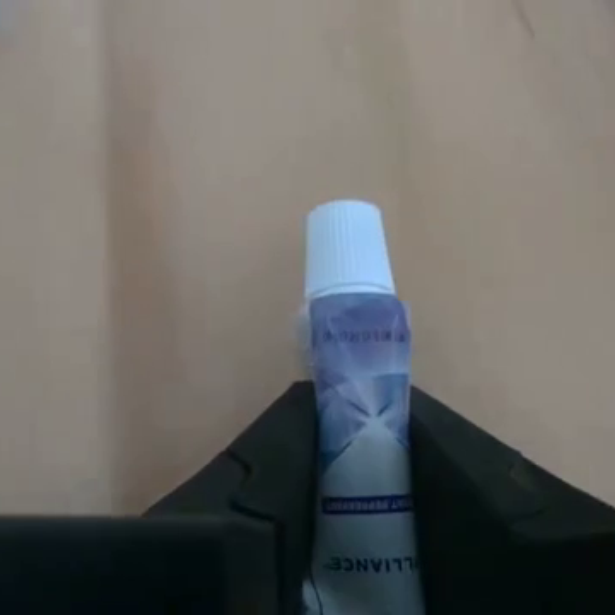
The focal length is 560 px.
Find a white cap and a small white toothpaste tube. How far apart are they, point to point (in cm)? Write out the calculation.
White cap: pixel (345, 240), depth ≈ 9.6 cm
Small white toothpaste tube: pixel (359, 385), depth ≈ 8.8 cm
Gap in the image plane ≈ 2.4 cm
Depth gap = 9.6 - 8.8 = 0.8 cm
Total distance = √(gap in the image plane² + depth gap²) = √(2.4² + 0.8²) = 2.5 cm
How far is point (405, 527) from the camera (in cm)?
8.5
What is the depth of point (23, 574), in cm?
3.4
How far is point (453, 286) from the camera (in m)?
0.113
